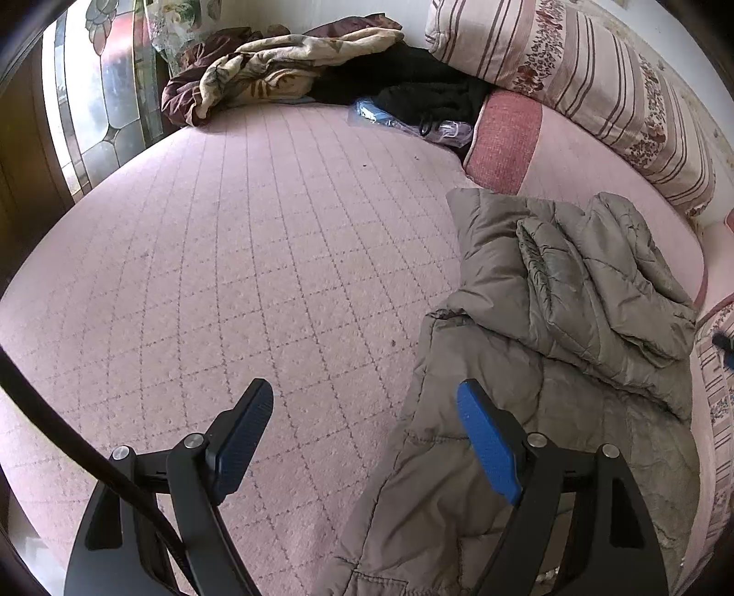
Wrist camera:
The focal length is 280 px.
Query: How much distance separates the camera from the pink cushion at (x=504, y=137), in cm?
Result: 40.7
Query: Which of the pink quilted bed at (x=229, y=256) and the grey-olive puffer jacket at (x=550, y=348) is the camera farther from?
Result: pink quilted bed
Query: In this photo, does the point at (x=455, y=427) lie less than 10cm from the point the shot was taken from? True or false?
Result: false
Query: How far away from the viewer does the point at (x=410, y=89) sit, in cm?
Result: 44.8
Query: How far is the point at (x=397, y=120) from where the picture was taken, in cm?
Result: 46.1
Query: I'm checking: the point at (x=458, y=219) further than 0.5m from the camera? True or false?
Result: false
